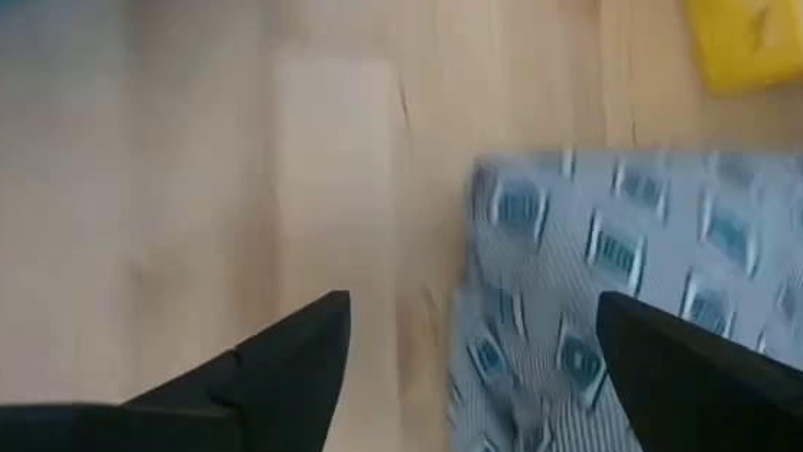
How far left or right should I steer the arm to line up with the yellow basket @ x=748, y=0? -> Right 113 millimeters.
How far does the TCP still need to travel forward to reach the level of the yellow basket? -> 108 millimeters.
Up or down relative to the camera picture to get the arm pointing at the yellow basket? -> Up.
